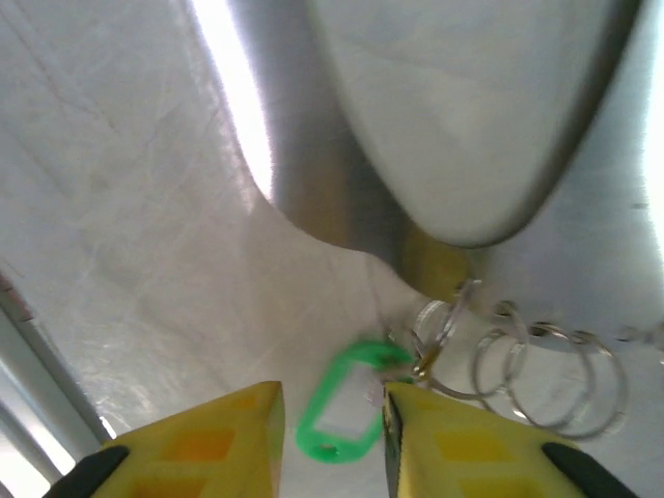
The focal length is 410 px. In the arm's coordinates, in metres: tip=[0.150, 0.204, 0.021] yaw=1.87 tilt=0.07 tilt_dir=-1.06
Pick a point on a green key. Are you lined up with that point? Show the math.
Green key: pixel (337, 415)
Spot straight below the gripper: (336, 367)
Gap right in the image ≈ 0.001 m
Gap up in the image ≈ -0.018 m
Image right, in the arm's axes = (cos(yaw), sin(yaw)) = (cos(1.87), sin(1.87)) = (-0.295, 0.956)
Image up, in the arm's axes = (-sin(yaw), cos(yaw)) = (-0.956, -0.295)
Move = gap right * image right + gap up * image up = 0.001 * (-0.295, 0.956) + (-0.018) * (-0.956, -0.295) = (0.017, 0.006) m
Target = tip + move = (0.150, 0.204) + (0.017, 0.006) = (0.167, 0.210) m
Distance to move = sqrt(0.017^2 + 0.006^2) = 0.018 m
Lined up (within 0.02 m)? 0.018 < 0.02, so yes
